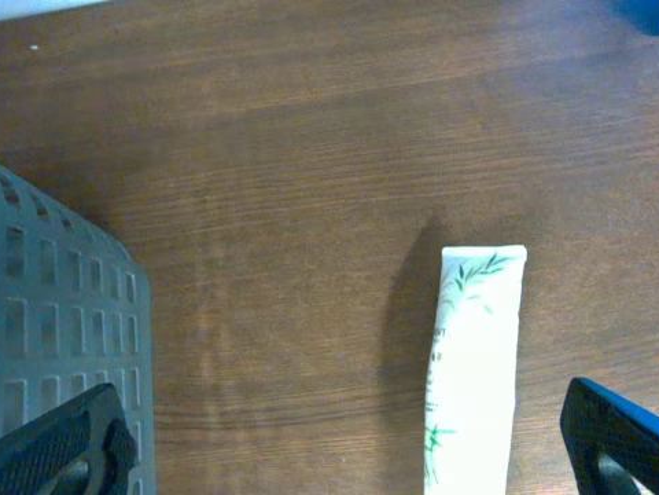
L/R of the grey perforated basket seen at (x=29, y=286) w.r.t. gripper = Left.
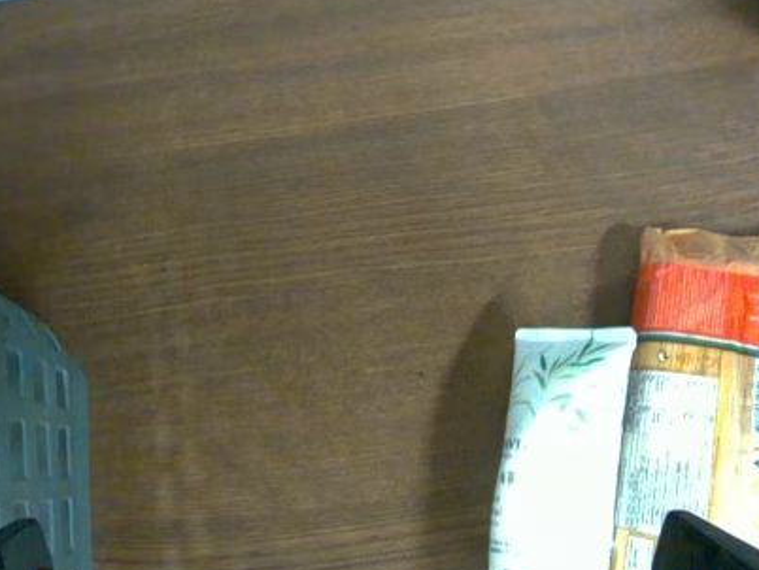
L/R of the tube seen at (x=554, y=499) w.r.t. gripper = Right.
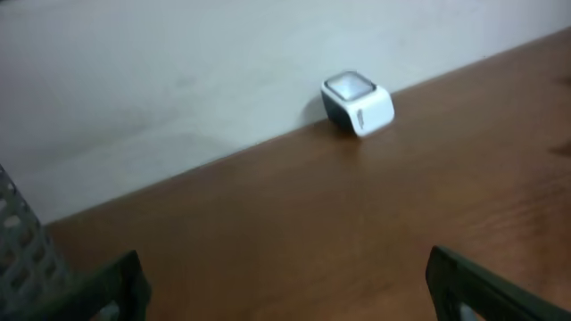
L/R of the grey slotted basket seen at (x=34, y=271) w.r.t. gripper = Left.
